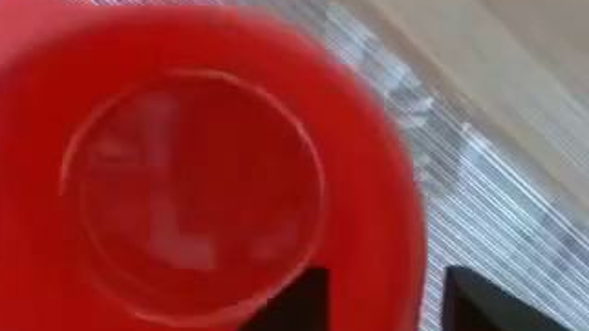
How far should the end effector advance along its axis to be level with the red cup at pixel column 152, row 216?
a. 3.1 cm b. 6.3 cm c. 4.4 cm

a.

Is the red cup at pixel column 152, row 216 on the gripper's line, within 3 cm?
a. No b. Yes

a.

